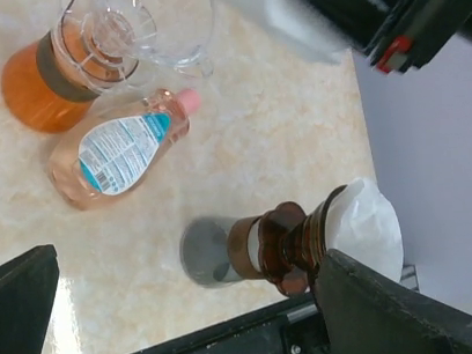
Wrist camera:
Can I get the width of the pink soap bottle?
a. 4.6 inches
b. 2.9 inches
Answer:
b
